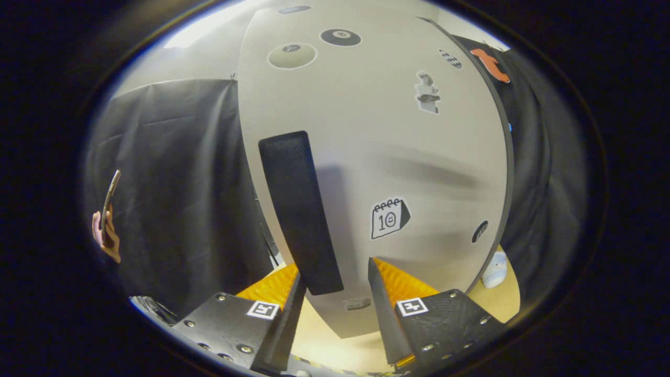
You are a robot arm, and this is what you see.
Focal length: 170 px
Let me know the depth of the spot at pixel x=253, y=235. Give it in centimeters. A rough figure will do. 89 centimeters, roughly.
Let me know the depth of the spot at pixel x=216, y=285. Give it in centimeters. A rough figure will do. 52 centimeters, roughly.
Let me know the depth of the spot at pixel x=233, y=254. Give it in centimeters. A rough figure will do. 69 centimeters, roughly.
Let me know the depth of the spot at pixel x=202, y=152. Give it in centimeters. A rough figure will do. 56 centimeters, roughly.
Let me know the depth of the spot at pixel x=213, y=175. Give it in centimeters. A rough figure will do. 62 centimeters, roughly.
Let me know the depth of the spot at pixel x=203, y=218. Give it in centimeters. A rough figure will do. 57 centimeters, roughly.
